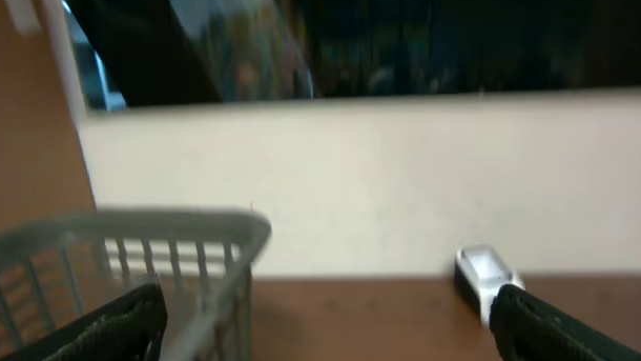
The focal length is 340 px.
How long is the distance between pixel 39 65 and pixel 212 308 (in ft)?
2.149

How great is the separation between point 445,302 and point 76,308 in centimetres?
58.8

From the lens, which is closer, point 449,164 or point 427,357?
point 427,357

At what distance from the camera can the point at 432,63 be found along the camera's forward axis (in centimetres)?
66.8

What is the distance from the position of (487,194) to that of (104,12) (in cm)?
85.1

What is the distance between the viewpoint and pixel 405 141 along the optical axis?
0.660 metres

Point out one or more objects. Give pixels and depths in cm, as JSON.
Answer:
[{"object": "grey plastic lattice basket", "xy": [145, 245], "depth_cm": 41.2}]

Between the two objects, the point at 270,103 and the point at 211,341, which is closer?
the point at 211,341

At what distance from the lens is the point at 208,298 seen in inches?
9.55

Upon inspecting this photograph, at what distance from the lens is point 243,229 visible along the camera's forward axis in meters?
0.373

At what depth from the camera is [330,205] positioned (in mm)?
706

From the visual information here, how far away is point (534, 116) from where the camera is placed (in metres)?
0.630

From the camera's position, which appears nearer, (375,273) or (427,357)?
(427,357)

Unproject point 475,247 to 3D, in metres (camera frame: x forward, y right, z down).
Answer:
(0.659, 0.303, 0.131)

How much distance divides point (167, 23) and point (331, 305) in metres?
0.645

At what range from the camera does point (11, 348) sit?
37.1 cm

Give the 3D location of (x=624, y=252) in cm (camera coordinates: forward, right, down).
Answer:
(69.1, 63.3, 14.9)

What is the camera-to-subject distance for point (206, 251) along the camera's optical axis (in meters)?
0.399
